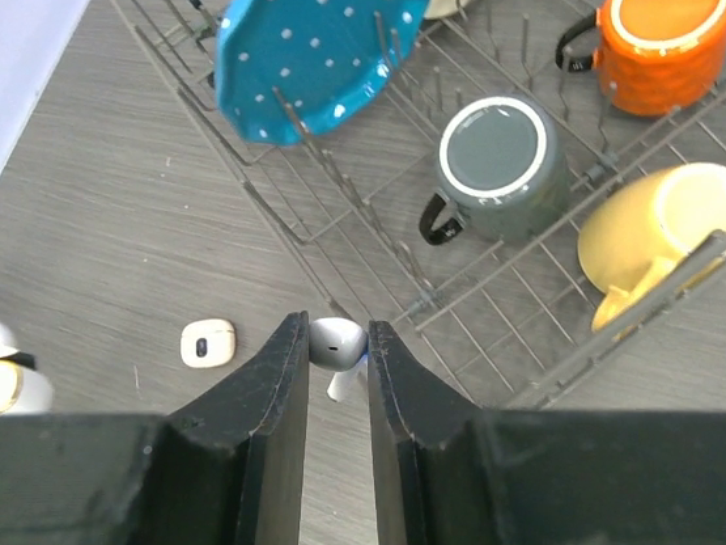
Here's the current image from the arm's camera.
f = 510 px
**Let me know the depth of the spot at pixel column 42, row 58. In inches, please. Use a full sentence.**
The spot at pixel column 42, row 58 lies at roughly 28.5 inches from the camera.

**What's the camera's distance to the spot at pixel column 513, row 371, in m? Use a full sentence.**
Along the camera's viewing axis, the spot at pixel column 513, row 371 is 0.424 meters out.

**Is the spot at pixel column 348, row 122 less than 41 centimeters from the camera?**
No

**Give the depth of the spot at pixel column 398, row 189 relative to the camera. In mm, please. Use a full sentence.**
The range from the camera to the spot at pixel column 398, row 189 is 493 millimeters.

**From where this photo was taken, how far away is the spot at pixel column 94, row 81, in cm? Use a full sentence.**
From the lens, the spot at pixel column 94, row 81 is about 64.4 centimeters away.

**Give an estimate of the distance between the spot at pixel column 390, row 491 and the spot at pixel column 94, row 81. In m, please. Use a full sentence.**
Measured point to point, the spot at pixel column 390, row 491 and the spot at pixel column 94, row 81 are 0.726 meters apart.

